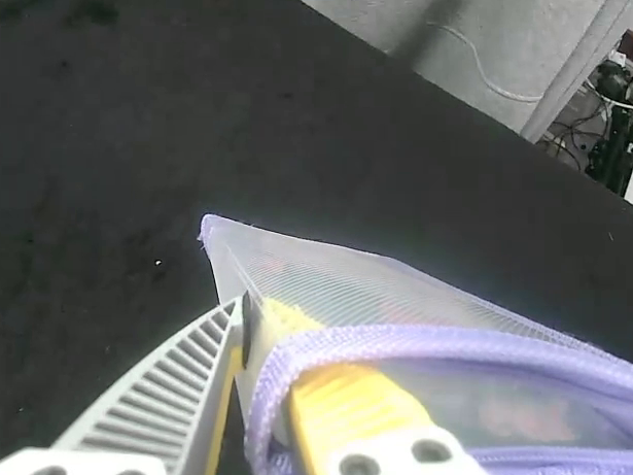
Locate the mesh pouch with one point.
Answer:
[396,286]

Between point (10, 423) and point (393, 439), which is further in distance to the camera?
point (10, 423)

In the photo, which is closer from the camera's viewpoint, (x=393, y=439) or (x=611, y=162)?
(x=393, y=439)

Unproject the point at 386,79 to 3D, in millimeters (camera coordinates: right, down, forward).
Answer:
(54, -122, 365)

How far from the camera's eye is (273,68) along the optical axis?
1.143 ft

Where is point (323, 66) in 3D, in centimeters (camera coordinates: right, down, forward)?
(0.5, -13.0, 35.8)

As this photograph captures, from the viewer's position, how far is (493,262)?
34.0cm

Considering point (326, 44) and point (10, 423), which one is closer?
point (10, 423)

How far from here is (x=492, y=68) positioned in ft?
1.49

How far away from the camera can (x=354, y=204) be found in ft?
1.08

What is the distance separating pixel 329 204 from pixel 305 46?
0.13 metres

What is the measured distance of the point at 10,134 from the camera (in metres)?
0.30

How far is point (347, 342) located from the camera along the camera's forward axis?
0.335 feet

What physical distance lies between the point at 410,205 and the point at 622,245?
170mm

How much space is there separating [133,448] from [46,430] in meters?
0.22

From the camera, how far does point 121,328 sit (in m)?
0.28

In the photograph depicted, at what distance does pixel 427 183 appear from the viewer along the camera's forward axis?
346 mm
